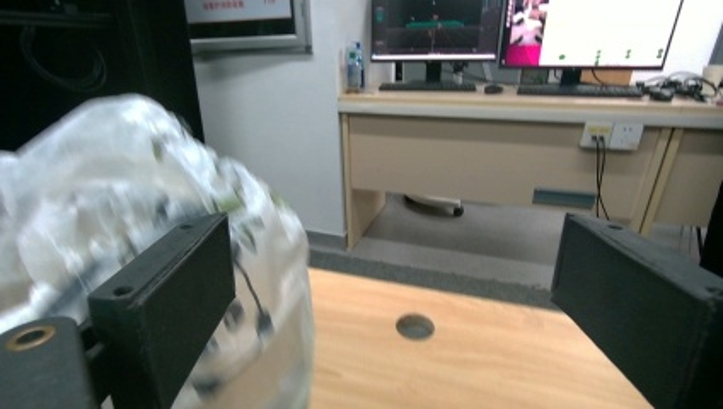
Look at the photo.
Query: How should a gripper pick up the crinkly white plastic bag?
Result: Gently, by a gathered fold
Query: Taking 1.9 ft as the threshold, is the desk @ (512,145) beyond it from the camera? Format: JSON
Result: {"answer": true}
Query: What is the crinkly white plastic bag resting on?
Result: The light wooden tabletop
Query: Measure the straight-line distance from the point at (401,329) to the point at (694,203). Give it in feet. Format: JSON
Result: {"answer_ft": 4.5}
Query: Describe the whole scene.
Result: A wooden tabletop with a round hole in it fills the foreground, with a bulky translucent white plastic bag on the left and two dark gripper jaws reaching in from the sides. Behind it, a long beige desk holds two monitors, keyboards, a mouse and a tangle of cables. The room has a pale wall and a grey floor.
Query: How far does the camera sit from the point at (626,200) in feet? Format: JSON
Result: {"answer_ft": 4.4}
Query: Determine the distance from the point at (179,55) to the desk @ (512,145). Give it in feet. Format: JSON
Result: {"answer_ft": 4.4}
